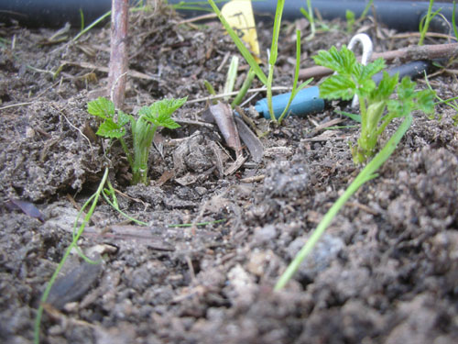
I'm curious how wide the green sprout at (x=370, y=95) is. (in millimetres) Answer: Approximately 46 millimetres.
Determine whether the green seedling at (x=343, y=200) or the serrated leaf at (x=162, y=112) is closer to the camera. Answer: The green seedling.
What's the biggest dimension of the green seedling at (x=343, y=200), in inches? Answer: Approximately 3.4 inches.
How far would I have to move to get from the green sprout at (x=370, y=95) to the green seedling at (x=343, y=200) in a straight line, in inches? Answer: Approximately 2.1 inches.
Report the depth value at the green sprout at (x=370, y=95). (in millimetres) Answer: Approximately 211 millimetres.
